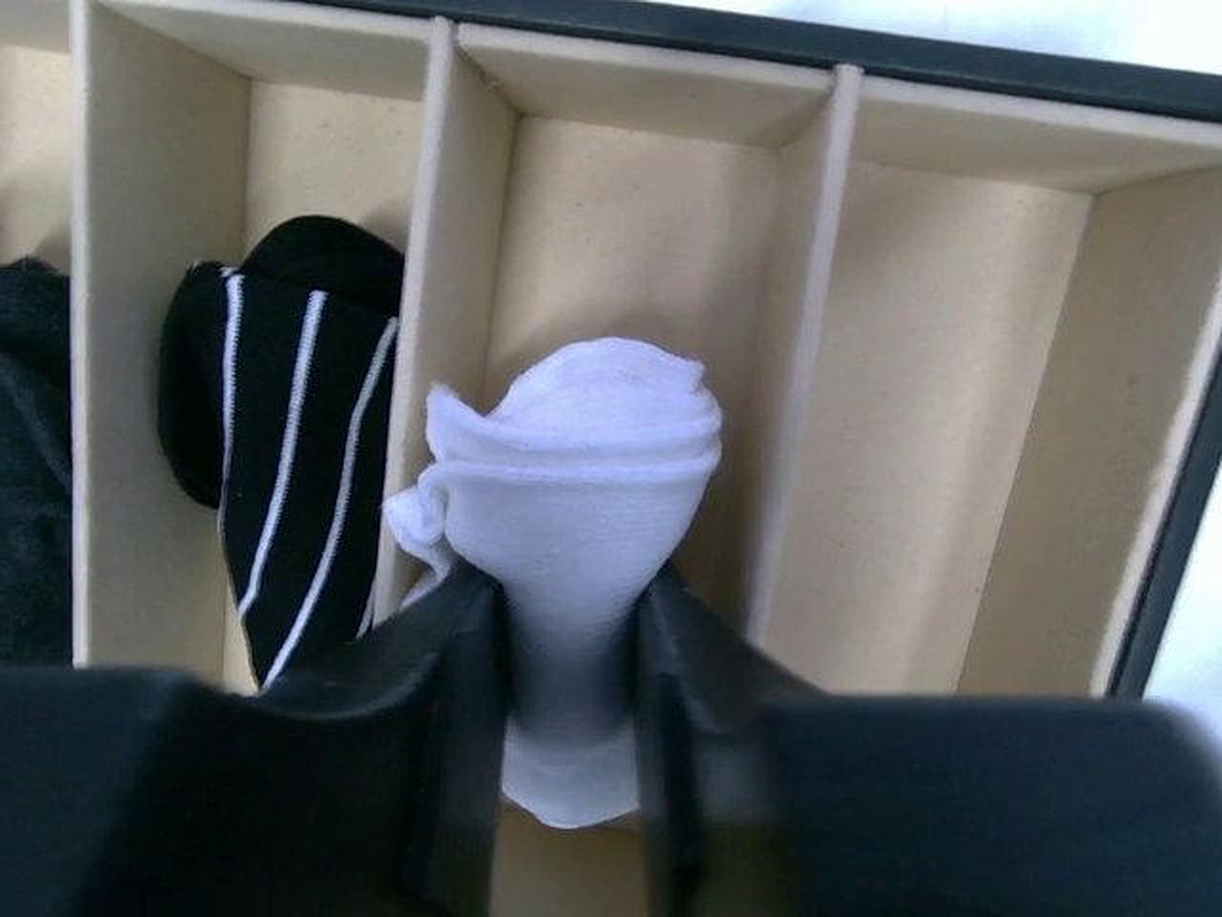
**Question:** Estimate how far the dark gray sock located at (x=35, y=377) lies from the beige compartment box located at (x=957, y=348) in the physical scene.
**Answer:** 174 millimeters.

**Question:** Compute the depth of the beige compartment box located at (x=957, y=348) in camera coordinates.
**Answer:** 151 millimeters.

